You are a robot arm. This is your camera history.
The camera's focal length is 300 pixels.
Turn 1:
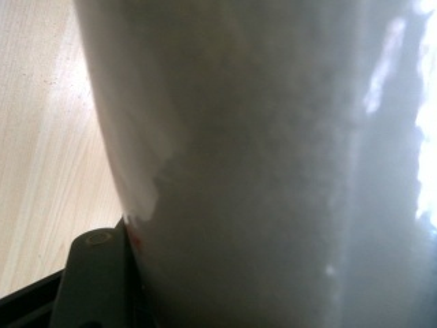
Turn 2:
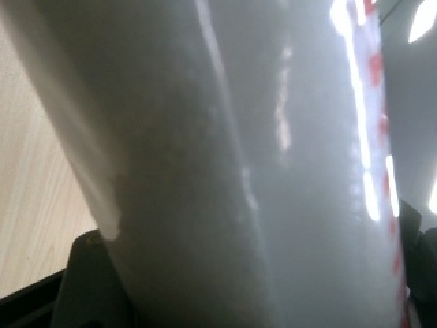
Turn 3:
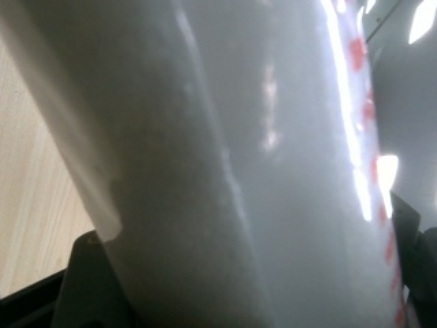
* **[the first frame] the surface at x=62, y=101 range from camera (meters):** 0.234
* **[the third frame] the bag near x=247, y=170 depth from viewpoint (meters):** 0.054
